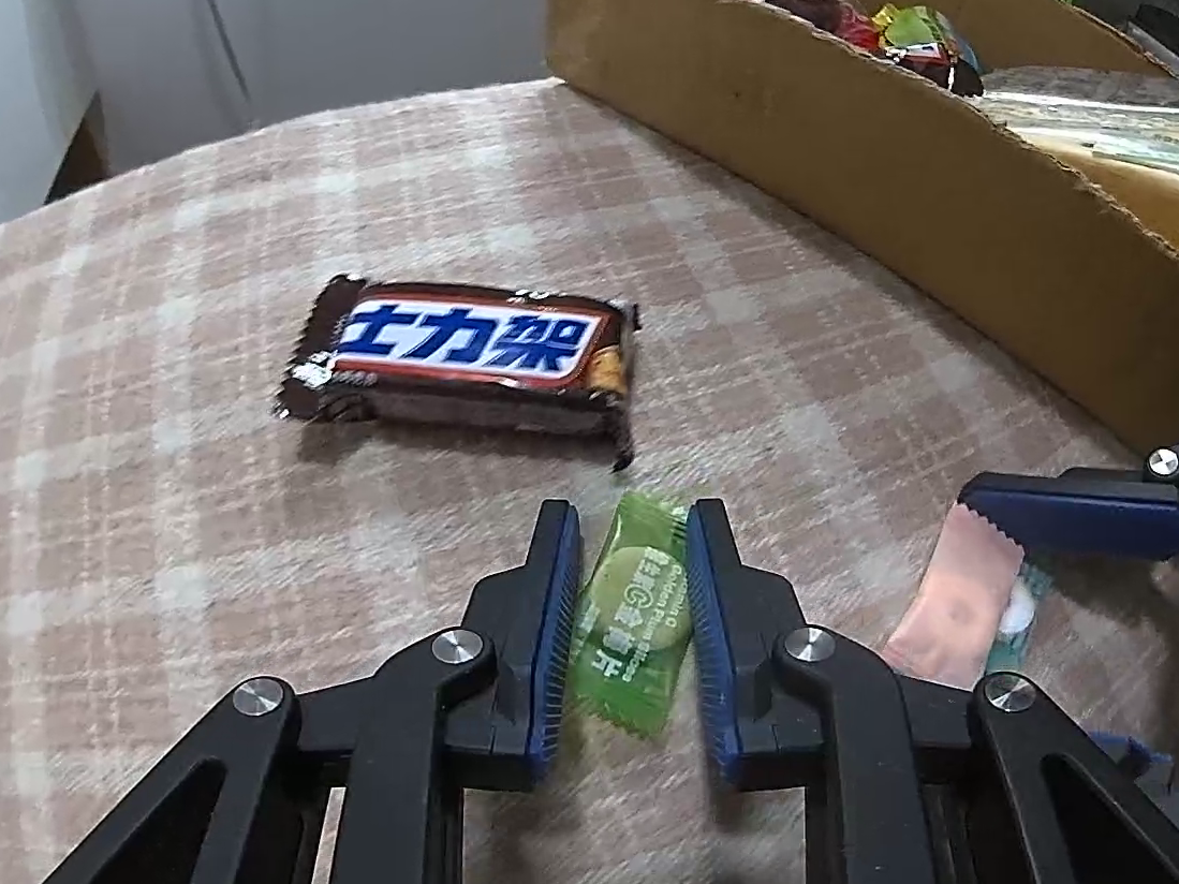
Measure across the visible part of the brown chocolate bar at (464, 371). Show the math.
Physical span ~ 2.9 cm
Endpoints: (456, 425), (478, 286)
Span in the image = sqrt((478 - 456)**2 + (425 - 286)**2) = 141 px
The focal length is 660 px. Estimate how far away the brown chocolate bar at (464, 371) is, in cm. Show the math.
Distance from the camera = focal length * physical span / span in the image = 660 * 2.9 / 141 = 13.6 cm
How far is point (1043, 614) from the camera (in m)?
0.121
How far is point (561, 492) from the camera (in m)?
0.132
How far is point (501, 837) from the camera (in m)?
0.089
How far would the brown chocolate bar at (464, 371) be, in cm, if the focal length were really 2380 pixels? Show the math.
Distance from the camera = focal length * physical span / span in the image = 2380 * 2.9 / 141 = 49.0 cm
